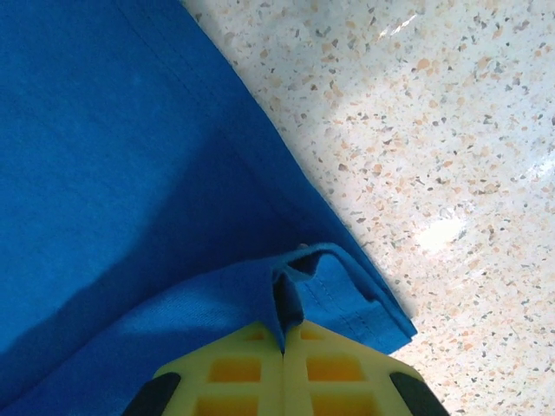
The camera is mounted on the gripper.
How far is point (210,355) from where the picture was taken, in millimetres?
70 millimetres
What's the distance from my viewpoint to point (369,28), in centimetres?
11.7 centimetres
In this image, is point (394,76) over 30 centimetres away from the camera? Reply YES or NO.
NO
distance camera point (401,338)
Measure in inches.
6.3 inches
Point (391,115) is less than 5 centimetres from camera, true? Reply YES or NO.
NO
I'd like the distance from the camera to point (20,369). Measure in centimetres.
16.9 centimetres
